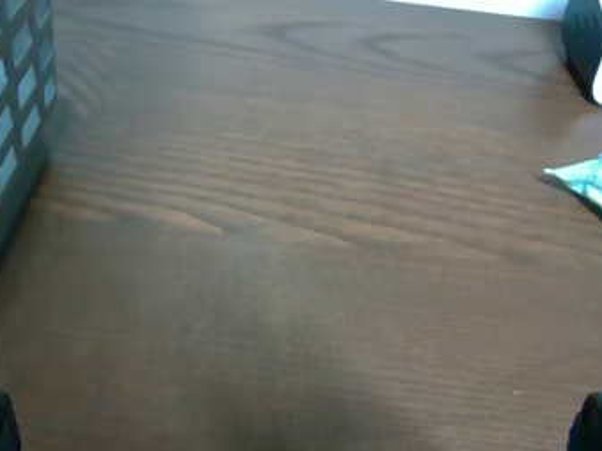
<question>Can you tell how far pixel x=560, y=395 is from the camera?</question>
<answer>That's 0.265 m.</answer>
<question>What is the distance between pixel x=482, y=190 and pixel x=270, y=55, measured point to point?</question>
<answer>That's roughly 0.201 m.</answer>
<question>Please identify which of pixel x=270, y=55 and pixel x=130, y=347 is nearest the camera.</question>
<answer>Pixel x=130, y=347, it seems.</answer>
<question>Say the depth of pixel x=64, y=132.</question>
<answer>0.361 m from the camera.</answer>
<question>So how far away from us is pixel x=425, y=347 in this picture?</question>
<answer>Looks like 0.274 m.</answer>
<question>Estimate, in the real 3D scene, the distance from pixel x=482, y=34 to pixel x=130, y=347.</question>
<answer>Roughly 0.430 m.</answer>
